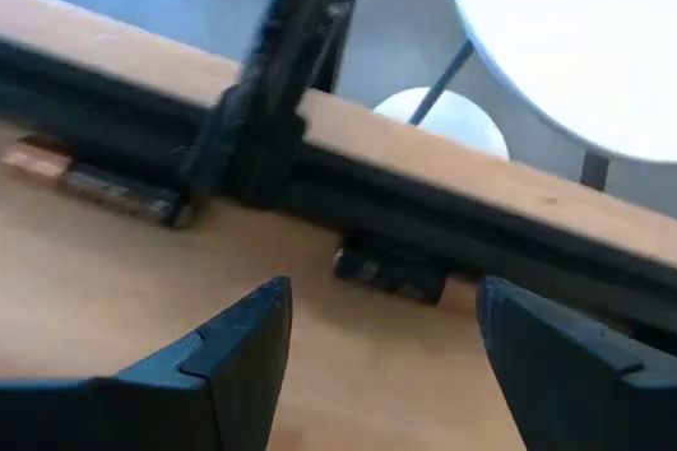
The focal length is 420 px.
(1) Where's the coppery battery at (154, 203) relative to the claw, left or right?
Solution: Left
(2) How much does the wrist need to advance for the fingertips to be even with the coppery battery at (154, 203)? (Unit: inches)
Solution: 0.6in
